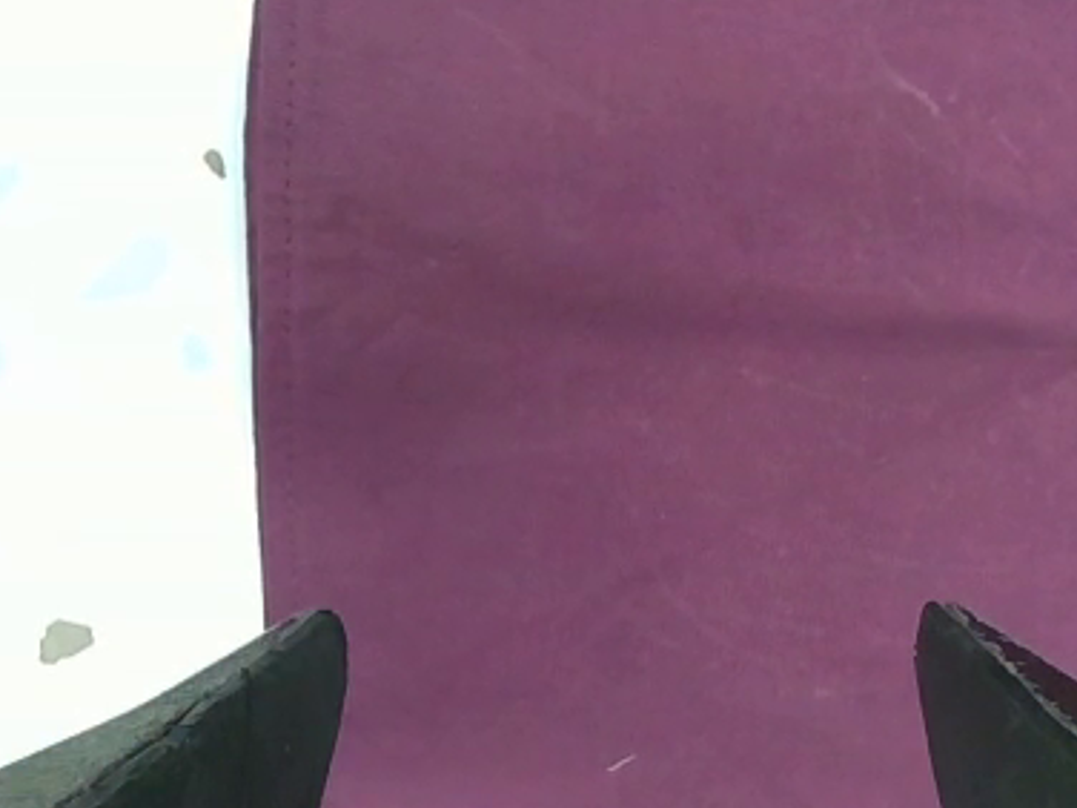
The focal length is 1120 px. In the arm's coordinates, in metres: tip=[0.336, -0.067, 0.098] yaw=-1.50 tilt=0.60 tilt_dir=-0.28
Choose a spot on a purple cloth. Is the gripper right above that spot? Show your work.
Purple cloth: pixel (794, 239)
Going straight down, the gripper lands at: (553, 441)
Offset right in the picture ≈ 0.050 m
Offset up in the picture ≈ 0.041 m
Picture right, in the arm's axes = (cos(yaw), sin(yaw)) = (cos(-1.50), sin(-1.50)) = (0.071, -0.997)
Picture up, in the arm's axes = (-sin(yaw), cos(yaw)) = (0.997, 0.071)
Move = offset right × picture right + offset up × picture up = 0.050 × (0.071, -0.997) + 0.041 × (0.997, 0.071) = (0.044, -0.047) m
New position = tip + move = (0.336, -0.067) + (0.044, -0.047) = (0.380, -0.114) m
Distance to move = √(0.044² + (-0.047)²) = 0.064 m
Lined up (within 0.02 m)? 0.064 ≥ 0.02, so no
